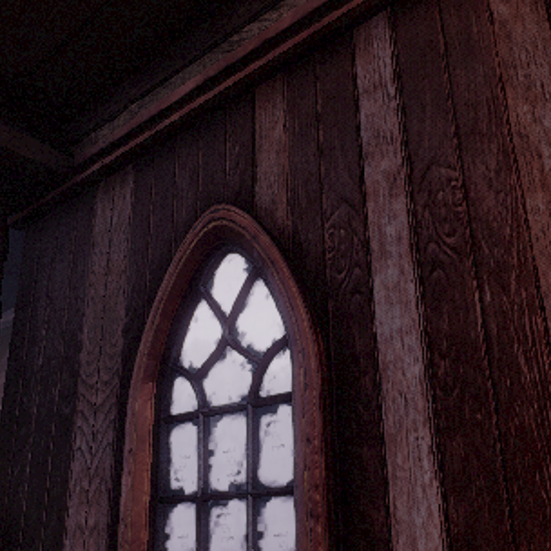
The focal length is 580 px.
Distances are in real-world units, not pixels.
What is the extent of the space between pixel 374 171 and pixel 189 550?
3.54 meters

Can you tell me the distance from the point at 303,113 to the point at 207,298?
39.3 inches

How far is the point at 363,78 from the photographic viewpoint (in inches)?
103

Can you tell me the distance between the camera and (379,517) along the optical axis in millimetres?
1932

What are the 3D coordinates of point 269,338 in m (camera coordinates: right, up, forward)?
(-0.06, -0.69, 6.11)

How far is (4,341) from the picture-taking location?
42.6 ft

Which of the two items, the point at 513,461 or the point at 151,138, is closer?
the point at 513,461

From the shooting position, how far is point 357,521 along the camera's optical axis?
1.98 metres

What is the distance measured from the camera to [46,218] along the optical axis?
169 inches

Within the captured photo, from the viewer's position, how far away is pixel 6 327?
40.0ft

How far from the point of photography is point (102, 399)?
321 centimetres

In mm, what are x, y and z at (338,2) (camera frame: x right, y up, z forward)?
(297, 1251, 2791)

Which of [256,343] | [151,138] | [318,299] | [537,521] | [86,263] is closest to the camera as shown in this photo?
[537,521]

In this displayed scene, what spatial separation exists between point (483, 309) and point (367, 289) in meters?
0.49

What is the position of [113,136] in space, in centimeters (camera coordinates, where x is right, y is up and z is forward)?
(-101, 85, 379)

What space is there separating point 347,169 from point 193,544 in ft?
11.4

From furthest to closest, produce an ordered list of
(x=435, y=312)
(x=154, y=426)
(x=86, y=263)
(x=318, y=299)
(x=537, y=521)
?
1. (x=86, y=263)
2. (x=154, y=426)
3. (x=318, y=299)
4. (x=435, y=312)
5. (x=537, y=521)

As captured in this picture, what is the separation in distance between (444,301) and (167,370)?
1.49 m

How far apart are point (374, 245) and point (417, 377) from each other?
577mm

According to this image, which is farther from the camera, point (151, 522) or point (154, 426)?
point (154, 426)

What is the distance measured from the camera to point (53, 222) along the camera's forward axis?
4200mm

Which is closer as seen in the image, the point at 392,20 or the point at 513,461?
the point at 513,461

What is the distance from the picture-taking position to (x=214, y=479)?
5083 millimetres
